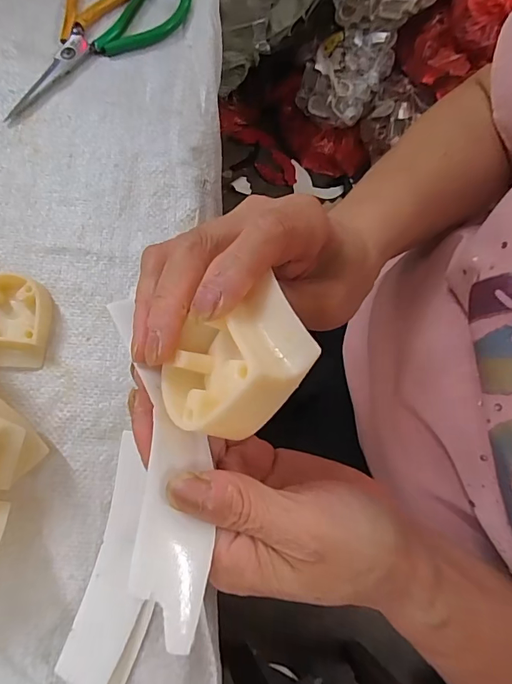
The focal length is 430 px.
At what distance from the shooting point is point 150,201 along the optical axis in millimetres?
312

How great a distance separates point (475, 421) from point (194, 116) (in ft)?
0.96

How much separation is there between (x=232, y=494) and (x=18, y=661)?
0.19 m

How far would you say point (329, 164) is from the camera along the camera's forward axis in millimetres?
1166

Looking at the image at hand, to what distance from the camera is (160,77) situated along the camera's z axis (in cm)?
33.5

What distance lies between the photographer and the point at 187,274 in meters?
0.16

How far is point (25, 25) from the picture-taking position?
327 millimetres

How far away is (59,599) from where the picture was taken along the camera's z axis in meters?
0.24

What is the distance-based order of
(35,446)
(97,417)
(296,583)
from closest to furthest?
(296,583), (35,446), (97,417)

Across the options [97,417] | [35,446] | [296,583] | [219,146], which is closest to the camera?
[296,583]

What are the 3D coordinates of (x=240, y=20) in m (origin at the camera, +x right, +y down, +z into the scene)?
(-0.046, -0.666, 0.866)

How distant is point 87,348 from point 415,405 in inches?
8.35

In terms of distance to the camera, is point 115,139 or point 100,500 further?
point 115,139

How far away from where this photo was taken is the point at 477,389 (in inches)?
10.61

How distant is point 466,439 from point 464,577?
0.259ft

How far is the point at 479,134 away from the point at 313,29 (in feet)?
3.19

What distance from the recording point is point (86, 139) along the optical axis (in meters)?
0.31

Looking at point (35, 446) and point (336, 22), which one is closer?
point (35, 446)

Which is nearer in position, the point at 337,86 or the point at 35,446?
the point at 35,446

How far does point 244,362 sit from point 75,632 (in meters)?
0.20

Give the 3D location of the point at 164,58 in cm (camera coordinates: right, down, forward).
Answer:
(-8.1, -23.6, 34.0)

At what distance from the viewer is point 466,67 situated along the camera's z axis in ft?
3.11

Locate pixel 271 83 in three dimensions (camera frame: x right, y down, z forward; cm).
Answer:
(2.1, -67.5, 110.9)
